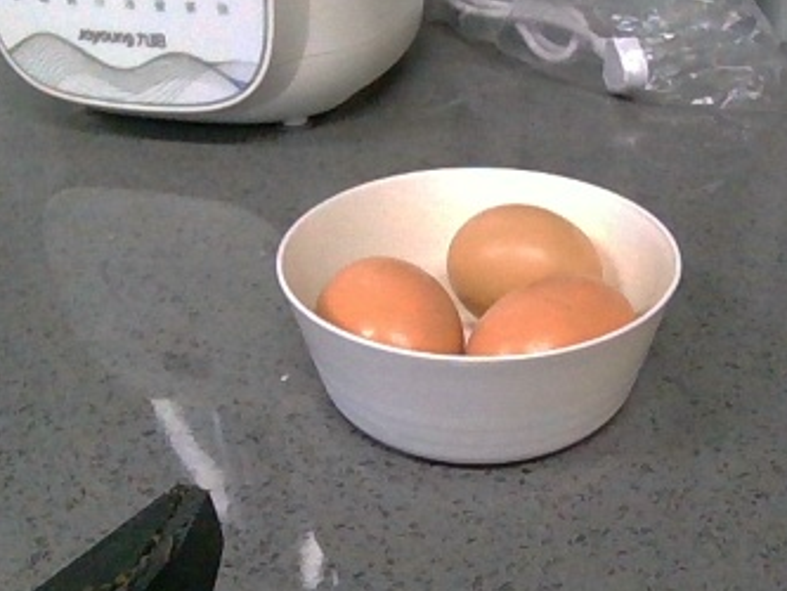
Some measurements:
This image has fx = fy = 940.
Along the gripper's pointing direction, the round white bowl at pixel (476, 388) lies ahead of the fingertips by 12cm.
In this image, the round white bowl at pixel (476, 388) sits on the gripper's left.
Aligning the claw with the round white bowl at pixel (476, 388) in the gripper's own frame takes 2cm to the left and 7cm down.
